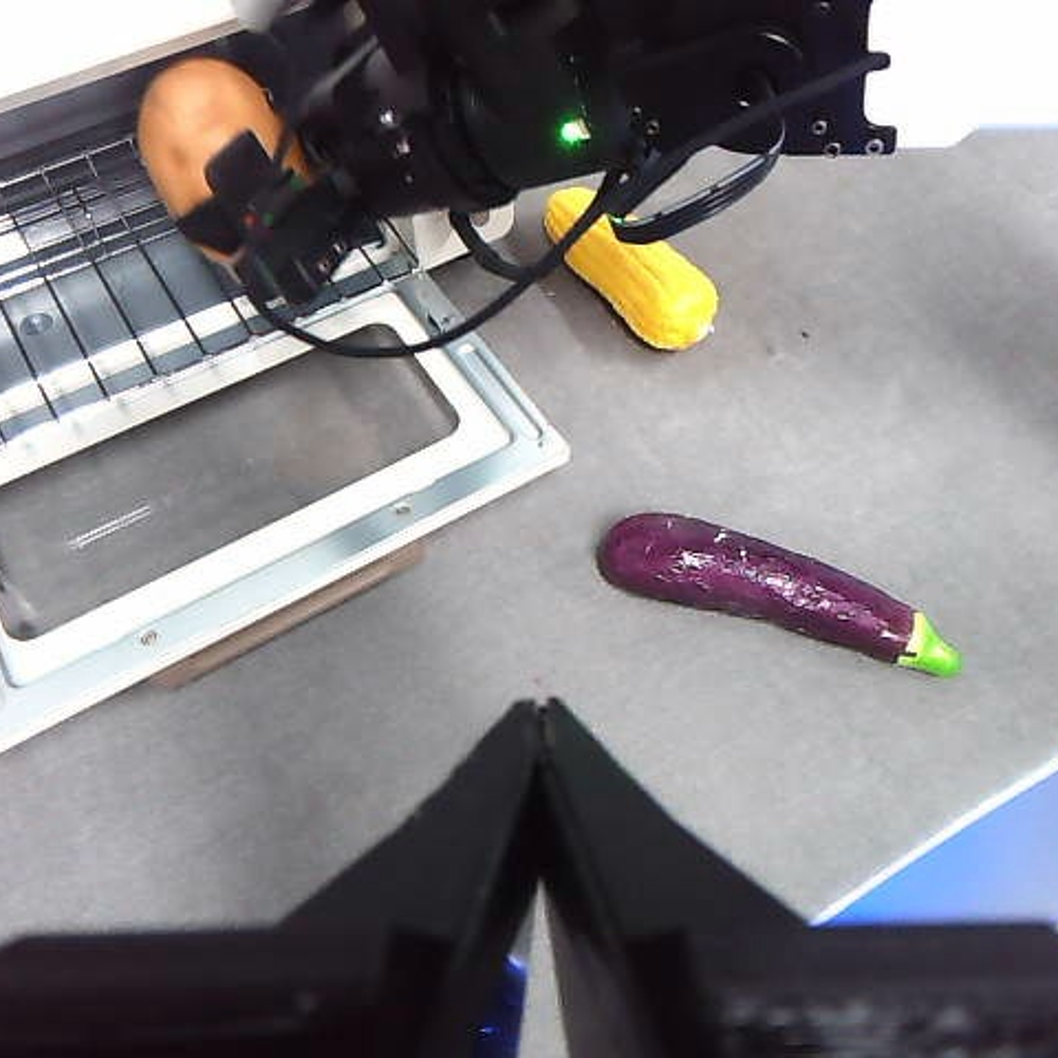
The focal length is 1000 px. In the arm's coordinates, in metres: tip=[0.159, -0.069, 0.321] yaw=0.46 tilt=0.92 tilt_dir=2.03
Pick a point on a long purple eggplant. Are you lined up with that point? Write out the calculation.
Long purple eggplant: pixel (699, 563)
Going straight down, the gripper lands at: (540, 1043)
Gap right in the image ≈ 0.074 m
Gap up in the image ≈ 0.193 m
Image right, in the arm's axes = (cos(yaw), sin(yaw)) = (cos(0.46), sin(0.46)) = (0.896, 0.444)
Image up, in the arm's axes = (-sin(yaw), cos(yaw)) = (-0.444, 0.896)
Move = gap right · image right + gap up · image up = 0.074 · (0.896, 0.444) + 0.193 · (-0.444, 0.896) = (-0.019, 0.206) m
Goal = tip + move = (0.159, -0.069) + (-0.019, 0.206) = (0.140, 0.137) m
Length of the move = √((-0.019)² + 0.206²) = 0.207 m
Lined up (within 0.02 m)? 0.207 ≥ 0.02, so no
